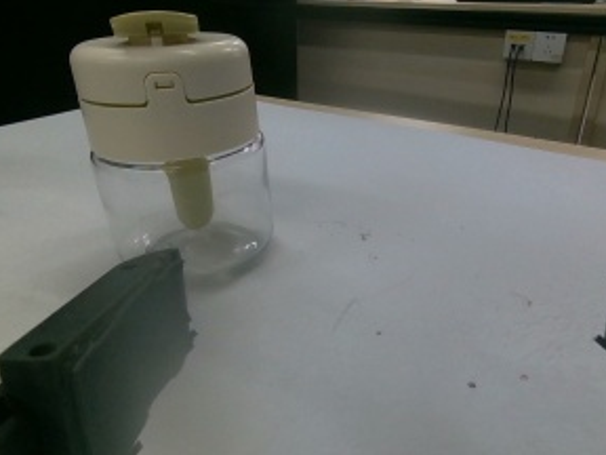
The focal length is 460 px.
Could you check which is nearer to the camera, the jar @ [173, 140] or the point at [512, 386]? the point at [512, 386]
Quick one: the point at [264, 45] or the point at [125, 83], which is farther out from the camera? the point at [264, 45]
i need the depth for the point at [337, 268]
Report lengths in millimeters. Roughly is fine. ~252 mm
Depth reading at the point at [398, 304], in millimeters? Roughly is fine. ~219 mm
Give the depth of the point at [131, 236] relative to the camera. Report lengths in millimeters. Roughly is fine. ~235 mm
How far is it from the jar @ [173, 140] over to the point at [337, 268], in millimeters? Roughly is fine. ~106 mm
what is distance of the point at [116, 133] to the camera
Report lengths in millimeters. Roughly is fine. ~208 mm
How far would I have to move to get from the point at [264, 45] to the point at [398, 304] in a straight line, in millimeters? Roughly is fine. ~1282 mm
